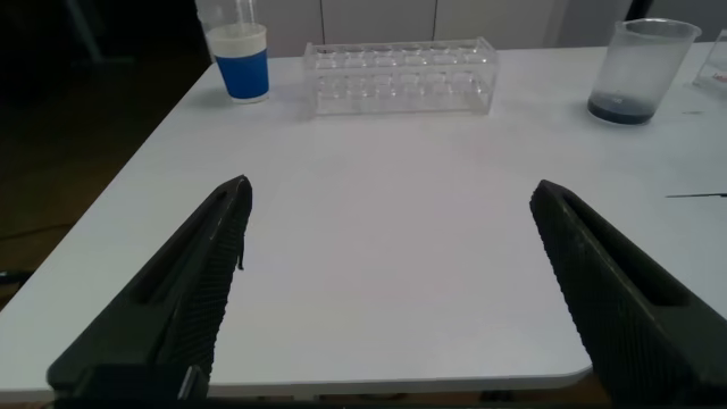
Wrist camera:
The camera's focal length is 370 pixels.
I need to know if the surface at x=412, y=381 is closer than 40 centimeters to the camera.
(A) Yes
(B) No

(A) Yes

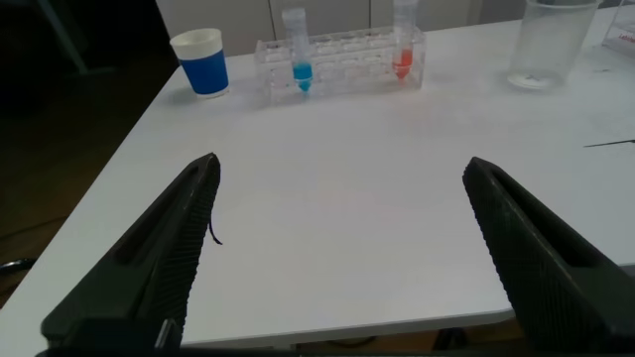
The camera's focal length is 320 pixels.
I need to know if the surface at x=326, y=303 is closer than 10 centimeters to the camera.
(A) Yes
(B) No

(B) No

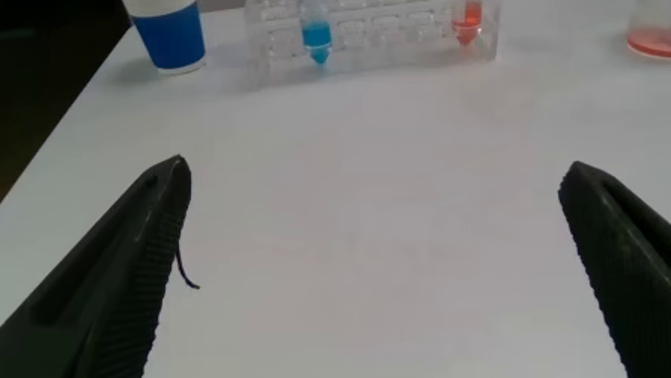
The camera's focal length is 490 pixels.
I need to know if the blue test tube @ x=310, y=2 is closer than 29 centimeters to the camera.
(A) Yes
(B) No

(B) No

